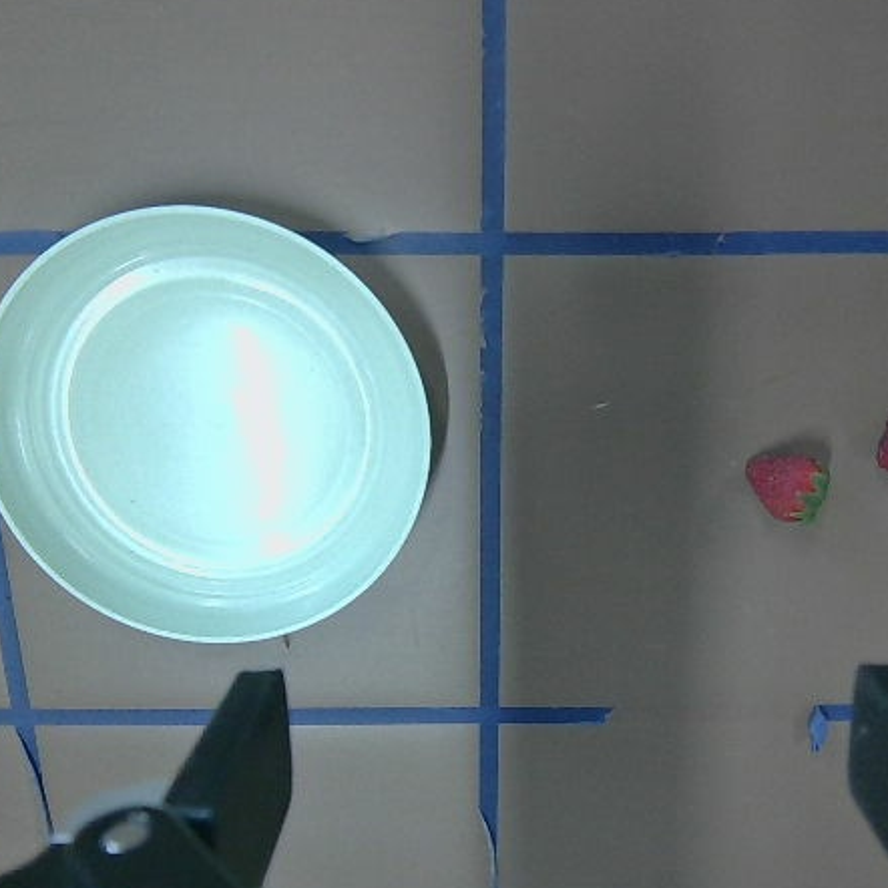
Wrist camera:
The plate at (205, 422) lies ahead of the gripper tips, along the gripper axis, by 272 mm.
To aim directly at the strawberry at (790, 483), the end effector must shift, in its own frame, down.
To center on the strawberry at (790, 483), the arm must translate right.
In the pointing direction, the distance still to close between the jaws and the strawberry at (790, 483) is 263 mm.
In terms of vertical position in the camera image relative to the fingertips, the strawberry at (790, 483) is further up.
